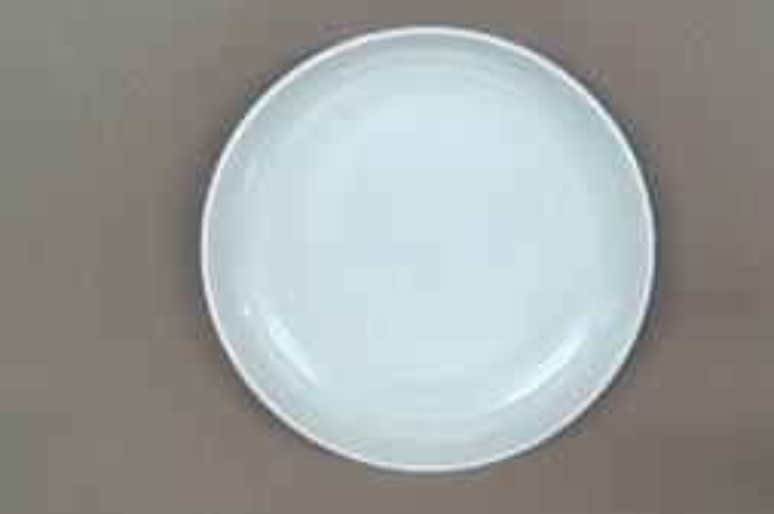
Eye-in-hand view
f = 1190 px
how wide would u say the plate is
In cm, please. Tell me briefly.
Answer:
19.7cm, roughly.
